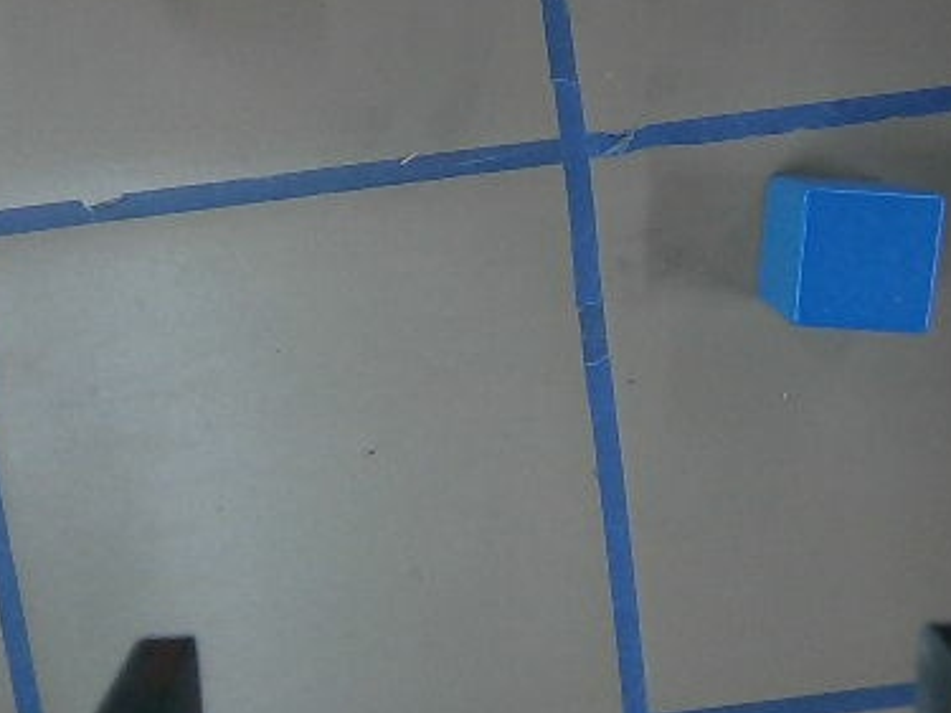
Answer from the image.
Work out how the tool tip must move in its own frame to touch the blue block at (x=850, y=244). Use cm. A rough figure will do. right: 12 / up: 3 / forward: 25
